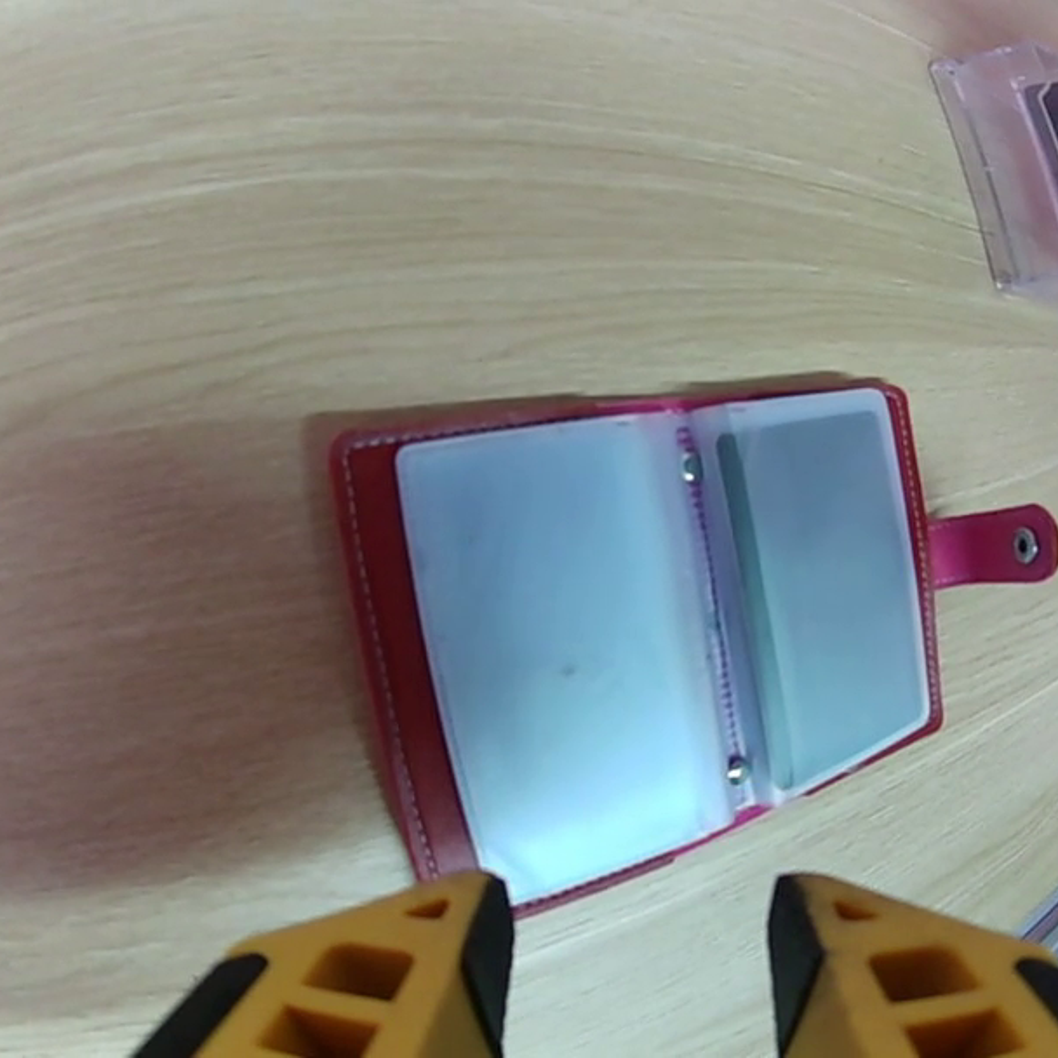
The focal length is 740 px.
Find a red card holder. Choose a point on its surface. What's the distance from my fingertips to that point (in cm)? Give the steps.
Where the fingertips would meet: pixel (647, 902), depth ≈ 9.0 cm
Red card holder: pixel (439, 479), depth ≈ 13.3 cm
Forward = object depth − fingertip depth = 13.3 − 9.0 = 4.3 cm
Right of the fingertips ≈ -3.8 cm
Down from the fingertips ≈ -6.0 cm
Distance = √(forward² + right² + down²) = √(4.3² + (-3.8)² + (-6.0)²) = 8.3 cm
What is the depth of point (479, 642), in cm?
13.6
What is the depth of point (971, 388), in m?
0.226
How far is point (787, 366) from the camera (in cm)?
18.5
